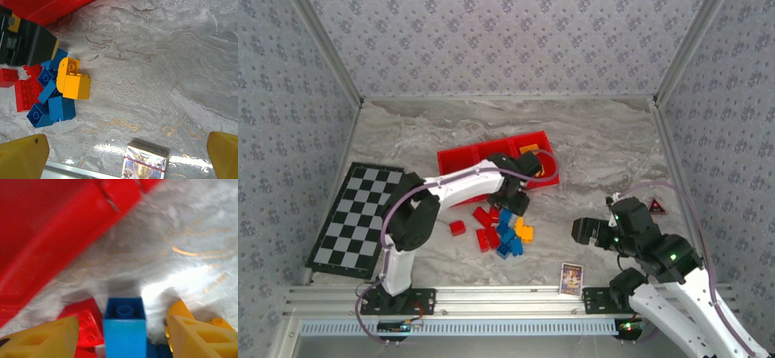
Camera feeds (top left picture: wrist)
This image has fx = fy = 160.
What horizontal-and-vertical displacement aligns the gripper with the small picture card at (144,162), in m? A rough figure will do.
right: 0.02, then down: 0.13
Would the hand remain short of the small picture card at (144,162) following a 0.04 metres forward move along its axis? (Y/N)
Y.
